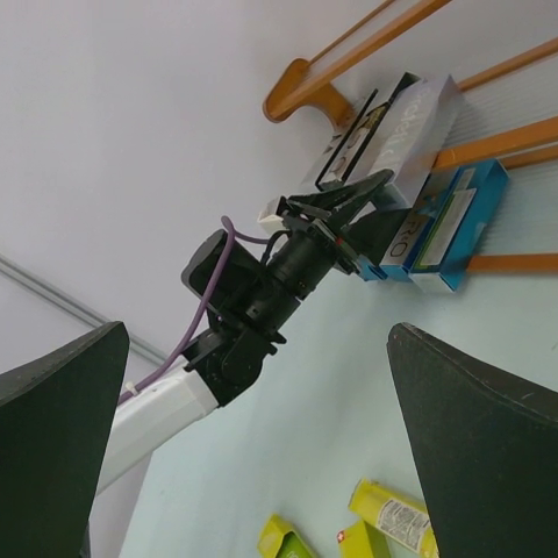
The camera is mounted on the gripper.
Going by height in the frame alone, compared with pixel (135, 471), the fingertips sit higher.
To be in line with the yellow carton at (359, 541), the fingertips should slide 98mm right.
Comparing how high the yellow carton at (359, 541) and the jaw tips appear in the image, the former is lower.
